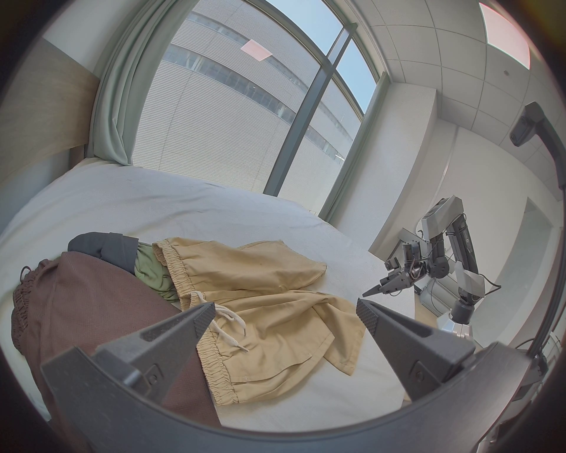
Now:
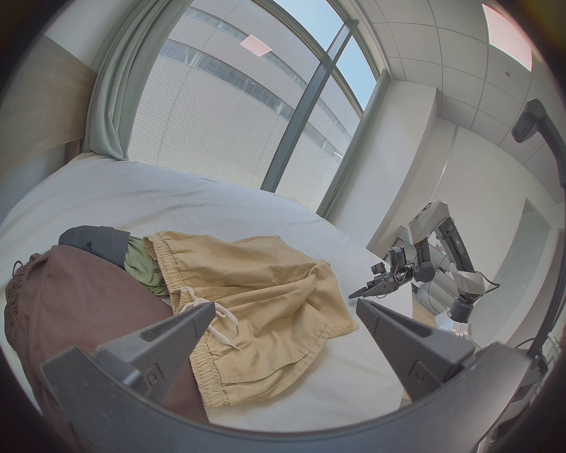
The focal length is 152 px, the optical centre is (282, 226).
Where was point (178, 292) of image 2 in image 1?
[188, 296]
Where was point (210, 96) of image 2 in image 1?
[213, 101]
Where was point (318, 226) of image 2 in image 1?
[321, 230]
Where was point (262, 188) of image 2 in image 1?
[264, 191]
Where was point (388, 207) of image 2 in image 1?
[390, 209]
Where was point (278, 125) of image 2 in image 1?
[279, 128]
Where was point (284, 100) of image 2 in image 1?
[285, 103]
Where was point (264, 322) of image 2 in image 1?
[267, 324]
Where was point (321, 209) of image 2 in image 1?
[323, 213]
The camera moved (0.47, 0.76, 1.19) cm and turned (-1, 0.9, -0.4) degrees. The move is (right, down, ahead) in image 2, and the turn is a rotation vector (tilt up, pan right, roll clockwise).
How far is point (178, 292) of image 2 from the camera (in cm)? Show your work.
In image 1: (188, 296)
Lens distortion: too large to triangulate
Estimated depth ≈ 19.8 cm
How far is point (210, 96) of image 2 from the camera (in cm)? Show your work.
In image 1: (213, 101)
Lens distortion: too large to triangulate
Estimated depth ≈ 81.2 cm
